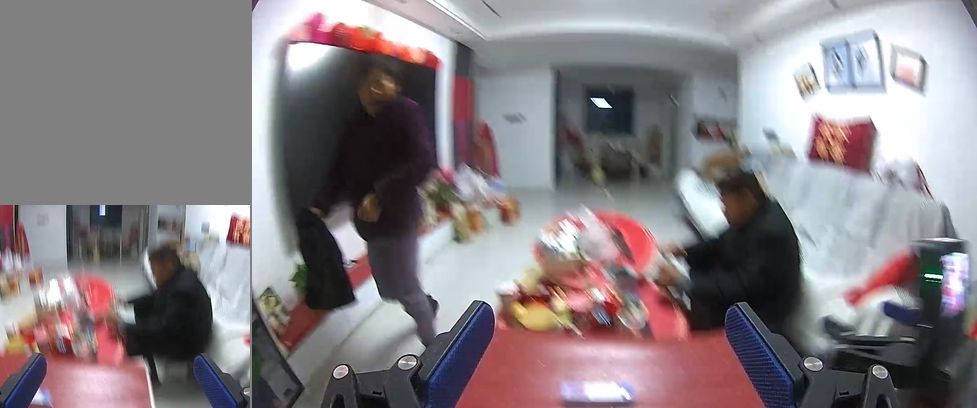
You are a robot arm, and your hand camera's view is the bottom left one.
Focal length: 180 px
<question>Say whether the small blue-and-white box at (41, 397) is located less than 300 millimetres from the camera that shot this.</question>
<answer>No.</answer>
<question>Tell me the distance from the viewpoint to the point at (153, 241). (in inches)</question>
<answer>Approximately 168.6 inches.</answer>
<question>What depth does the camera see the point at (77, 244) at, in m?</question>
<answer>Estimated at 4.586 metres.</answer>
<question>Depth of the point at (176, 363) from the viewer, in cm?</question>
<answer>115.6 centimetres, roughly.</answer>
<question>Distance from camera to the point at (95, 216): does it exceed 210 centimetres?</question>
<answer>Yes.</answer>
